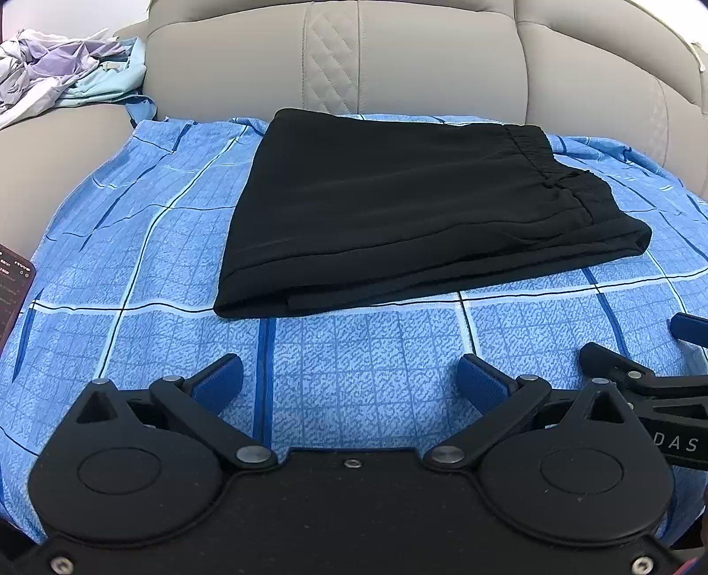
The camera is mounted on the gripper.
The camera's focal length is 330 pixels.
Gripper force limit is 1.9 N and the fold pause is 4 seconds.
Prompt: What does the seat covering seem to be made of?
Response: It seems to be made of leather or a leather-like material.

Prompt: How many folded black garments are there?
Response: There is one folded black garment.

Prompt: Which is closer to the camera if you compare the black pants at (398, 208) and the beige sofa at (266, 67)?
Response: The black pants.

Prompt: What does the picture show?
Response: A robot gripper faces a folded black garment lying on a blue patterned sheet over a beige padded seat, with a pile of clothes at the upper left.

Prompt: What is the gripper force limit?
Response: The gripper force limit is 1.9 N.

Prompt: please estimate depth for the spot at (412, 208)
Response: Roughly 8.1 in.

